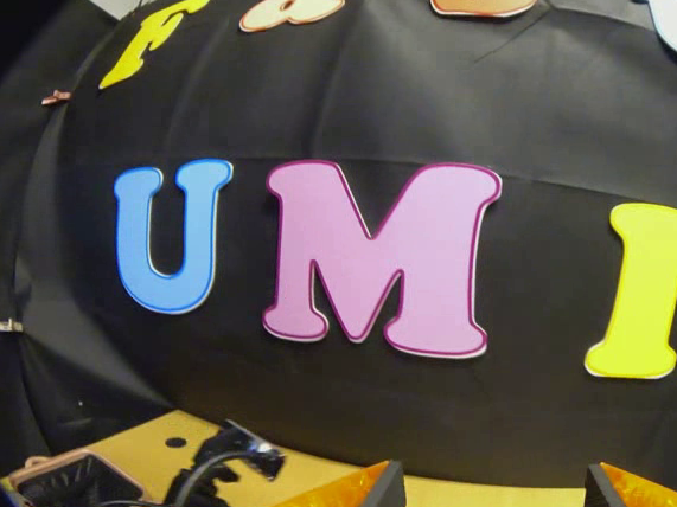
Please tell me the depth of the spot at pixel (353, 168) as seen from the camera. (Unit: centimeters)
56.6 centimeters
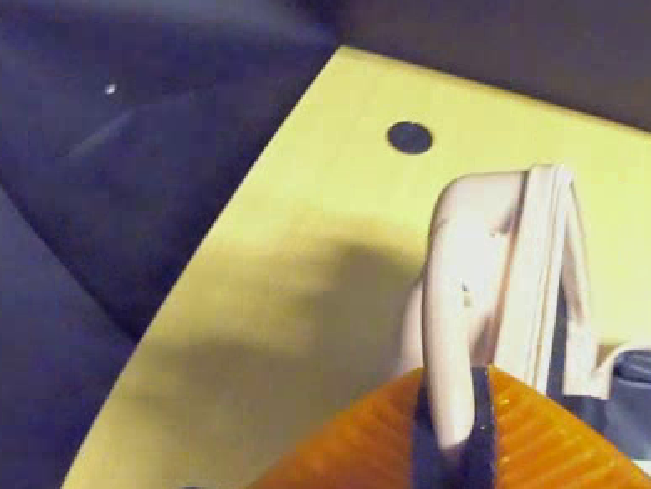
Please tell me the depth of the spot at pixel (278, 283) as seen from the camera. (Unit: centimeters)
47.8 centimeters
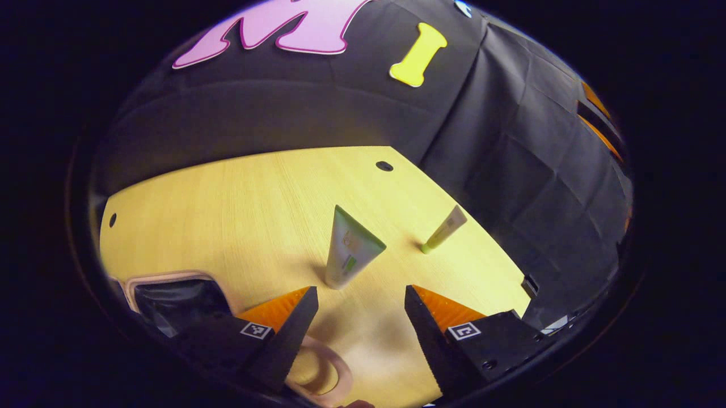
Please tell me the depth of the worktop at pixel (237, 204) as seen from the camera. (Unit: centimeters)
29.2 centimeters
